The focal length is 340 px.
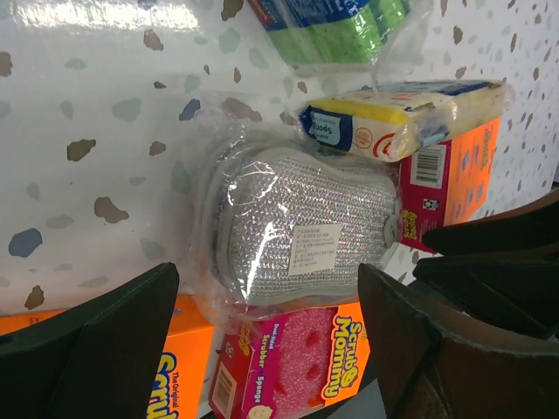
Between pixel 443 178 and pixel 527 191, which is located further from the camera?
pixel 527 191

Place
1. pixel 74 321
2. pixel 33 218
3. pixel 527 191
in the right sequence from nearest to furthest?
pixel 74 321 → pixel 33 218 → pixel 527 191

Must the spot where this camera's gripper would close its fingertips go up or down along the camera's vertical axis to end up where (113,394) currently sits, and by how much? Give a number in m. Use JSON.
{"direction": "down", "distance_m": 0.024}

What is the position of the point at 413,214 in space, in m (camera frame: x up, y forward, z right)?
(-0.002, 0.276, 0.104)

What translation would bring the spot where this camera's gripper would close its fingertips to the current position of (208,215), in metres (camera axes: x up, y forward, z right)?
(0.023, 0.037, -0.034)

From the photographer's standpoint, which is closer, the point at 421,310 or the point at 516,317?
the point at 421,310

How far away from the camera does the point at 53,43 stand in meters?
0.151

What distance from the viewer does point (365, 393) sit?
1.393ft

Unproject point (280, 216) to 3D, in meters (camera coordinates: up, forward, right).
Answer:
(-0.003, 0.191, -0.002)

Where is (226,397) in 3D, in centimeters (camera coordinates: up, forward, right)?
(-14.0, 25.5, -4.4)

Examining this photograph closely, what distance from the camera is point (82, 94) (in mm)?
163

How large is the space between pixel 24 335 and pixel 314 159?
16.3 cm

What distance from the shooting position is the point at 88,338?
0.079 meters

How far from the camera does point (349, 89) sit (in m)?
0.267

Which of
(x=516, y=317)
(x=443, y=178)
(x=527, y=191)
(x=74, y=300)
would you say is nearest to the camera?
(x=74, y=300)

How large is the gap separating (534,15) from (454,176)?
0.312 m

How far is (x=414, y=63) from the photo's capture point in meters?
0.304

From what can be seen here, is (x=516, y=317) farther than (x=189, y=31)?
Yes

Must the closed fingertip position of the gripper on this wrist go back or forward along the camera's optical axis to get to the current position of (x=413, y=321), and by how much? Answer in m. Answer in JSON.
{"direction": "back", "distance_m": 0.063}

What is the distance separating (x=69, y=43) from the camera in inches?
6.08

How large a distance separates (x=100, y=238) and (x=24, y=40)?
99 millimetres

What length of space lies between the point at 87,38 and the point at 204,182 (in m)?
0.092

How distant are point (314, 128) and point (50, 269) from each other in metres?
0.182

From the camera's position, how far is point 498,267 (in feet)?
0.676

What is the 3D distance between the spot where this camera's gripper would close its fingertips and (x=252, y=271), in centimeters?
4.5

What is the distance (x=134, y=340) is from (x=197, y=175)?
0.126m

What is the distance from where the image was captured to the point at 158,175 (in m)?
0.197
